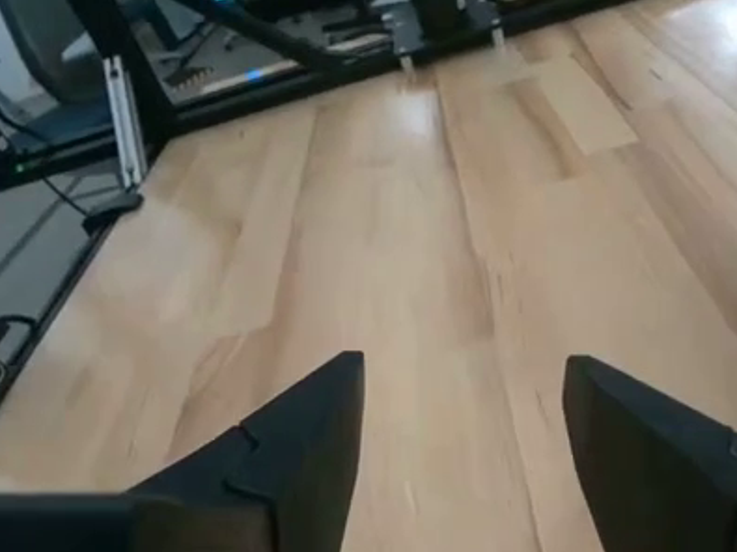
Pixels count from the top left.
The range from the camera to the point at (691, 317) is 284 millimetres.
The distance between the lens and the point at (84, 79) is 2496 millimetres.
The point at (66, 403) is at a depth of 401 millimetres.
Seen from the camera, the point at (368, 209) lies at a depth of 468 millimetres.
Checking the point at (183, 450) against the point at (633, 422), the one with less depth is the point at (633, 422).
